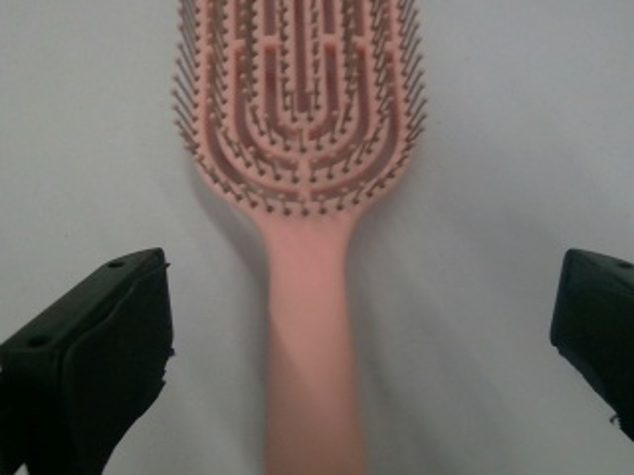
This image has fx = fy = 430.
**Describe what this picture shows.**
A pink hairbrush with a vented head lies on a plain pale surface, between two dark gripper fingers at the left and right edges.

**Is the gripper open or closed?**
The gripper is open, with its two fingers spread wide apart.

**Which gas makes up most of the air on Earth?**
Nitrogen makes up most of Earth's air.

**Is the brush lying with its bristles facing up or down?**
It is lying with its bristles facing up.

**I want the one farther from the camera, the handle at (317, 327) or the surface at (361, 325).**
I'd go with the surface at (361, 325).

